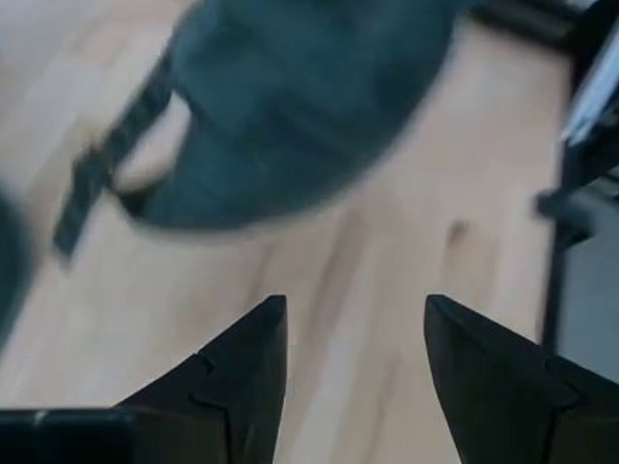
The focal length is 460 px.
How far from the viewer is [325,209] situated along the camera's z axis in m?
0.386

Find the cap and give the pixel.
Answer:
[296,85]

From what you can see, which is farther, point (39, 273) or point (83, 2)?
point (83, 2)

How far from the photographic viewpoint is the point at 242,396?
0.064 metres

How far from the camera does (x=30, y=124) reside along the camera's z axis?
37.0 centimetres

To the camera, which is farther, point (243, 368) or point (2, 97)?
point (2, 97)

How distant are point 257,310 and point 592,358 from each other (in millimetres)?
1447

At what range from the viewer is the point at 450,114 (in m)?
0.451

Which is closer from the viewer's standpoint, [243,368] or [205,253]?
[243,368]

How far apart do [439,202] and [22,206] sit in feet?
1.107

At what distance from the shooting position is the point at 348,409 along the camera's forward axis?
326mm

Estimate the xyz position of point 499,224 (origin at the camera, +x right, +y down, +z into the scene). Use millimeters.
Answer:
(170, -6, 410)

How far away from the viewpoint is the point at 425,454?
322mm

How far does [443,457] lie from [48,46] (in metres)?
0.464

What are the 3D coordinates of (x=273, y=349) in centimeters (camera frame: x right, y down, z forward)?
(-0.6, 2.1, 8.3)

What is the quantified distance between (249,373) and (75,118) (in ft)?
1.243

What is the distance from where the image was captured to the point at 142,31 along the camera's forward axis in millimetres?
425

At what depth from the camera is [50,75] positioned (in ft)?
1.281
